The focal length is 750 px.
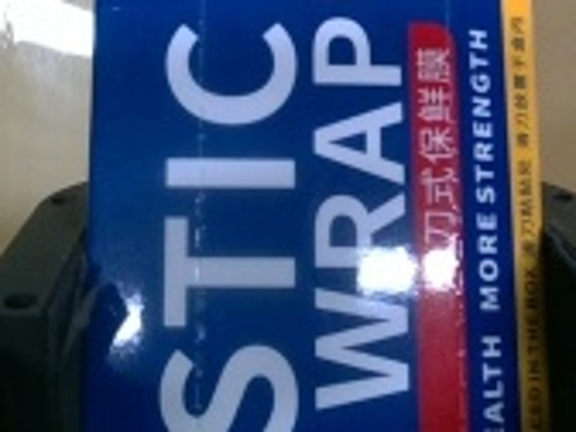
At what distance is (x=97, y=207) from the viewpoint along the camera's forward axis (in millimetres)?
83

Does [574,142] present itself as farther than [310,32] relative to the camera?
Yes

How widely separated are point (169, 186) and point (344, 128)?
21mm

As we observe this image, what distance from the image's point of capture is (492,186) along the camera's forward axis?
0.292ft

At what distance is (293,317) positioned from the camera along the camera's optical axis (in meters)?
0.084

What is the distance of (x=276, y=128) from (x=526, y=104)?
0.030 meters

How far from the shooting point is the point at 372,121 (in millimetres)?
87

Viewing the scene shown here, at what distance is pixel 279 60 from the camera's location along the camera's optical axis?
87mm

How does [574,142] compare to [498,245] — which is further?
[574,142]

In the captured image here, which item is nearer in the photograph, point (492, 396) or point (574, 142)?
point (492, 396)

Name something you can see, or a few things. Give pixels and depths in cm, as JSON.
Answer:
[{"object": "long plastic wrap box", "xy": [303, 200], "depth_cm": 8.5}]

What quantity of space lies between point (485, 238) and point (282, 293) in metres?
0.025

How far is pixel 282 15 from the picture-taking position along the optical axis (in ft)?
0.286

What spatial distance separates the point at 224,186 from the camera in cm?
8.4

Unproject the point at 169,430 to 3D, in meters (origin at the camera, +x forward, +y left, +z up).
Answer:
(0.081, 0.013, -0.023)

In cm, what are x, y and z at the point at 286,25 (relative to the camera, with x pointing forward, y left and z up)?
(8.7, 0.0, 2.2)

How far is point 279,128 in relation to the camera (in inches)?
3.38
